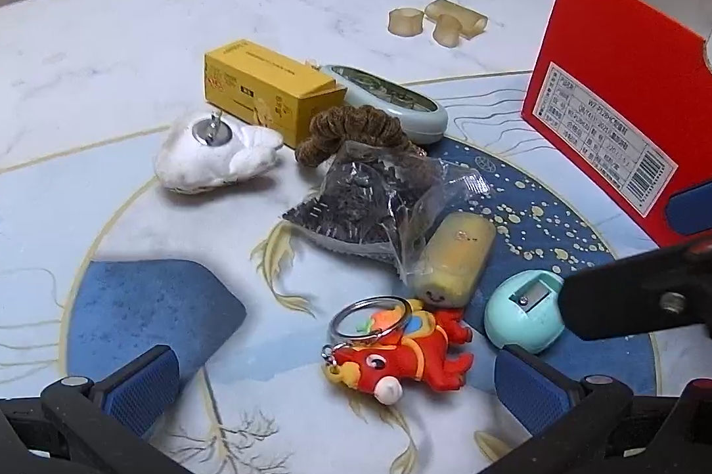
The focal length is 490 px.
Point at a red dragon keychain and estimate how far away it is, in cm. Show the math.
Position in the image: (406, 341)
Opposite edges: (322, 350), (448, 350)
Apparent size = 448 - 322 = 126 px
Real size ≈ 4.2 cm
Distance from the camera = focal length × real size / apparent size = 490 × 4.2 / 126 = 16.3 cm
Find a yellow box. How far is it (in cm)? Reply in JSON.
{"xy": [249, 80], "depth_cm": 24.5}
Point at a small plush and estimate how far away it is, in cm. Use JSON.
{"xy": [187, 166], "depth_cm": 20.6}
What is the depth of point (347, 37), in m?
0.36
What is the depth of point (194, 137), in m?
0.21
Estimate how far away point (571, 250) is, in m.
0.22
